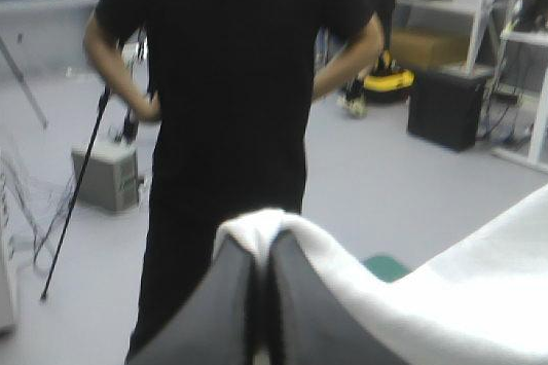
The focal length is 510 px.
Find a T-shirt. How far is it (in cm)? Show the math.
Location: (232, 24)
Endpoints: (98, 19), (311, 96)
Apparent size = √((311 − 98)² + (96 − 19)²) = 226 px
Physical size ≈ 53.3 cm
Distance from the camera = focal length × physical size / apparent size = 510 × 53.3 / 226 = 120.3 cm
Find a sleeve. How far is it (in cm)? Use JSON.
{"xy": [120, 9], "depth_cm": 116.9}
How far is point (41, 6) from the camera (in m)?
4.59
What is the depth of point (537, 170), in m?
3.33
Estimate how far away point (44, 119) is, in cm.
404.1
